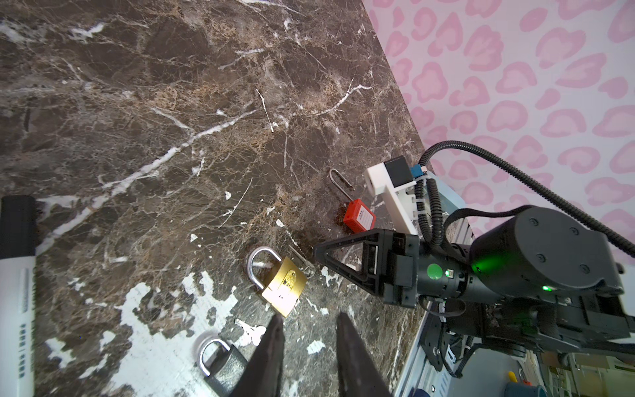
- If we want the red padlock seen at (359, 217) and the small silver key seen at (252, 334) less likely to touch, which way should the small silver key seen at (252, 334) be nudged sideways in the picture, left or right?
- left
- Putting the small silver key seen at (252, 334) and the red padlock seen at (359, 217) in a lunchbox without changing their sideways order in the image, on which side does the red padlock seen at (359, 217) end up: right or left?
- right
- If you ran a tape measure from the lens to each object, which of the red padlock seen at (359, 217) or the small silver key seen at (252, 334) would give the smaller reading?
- the small silver key
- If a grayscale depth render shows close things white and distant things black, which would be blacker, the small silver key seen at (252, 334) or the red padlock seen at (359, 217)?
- the red padlock
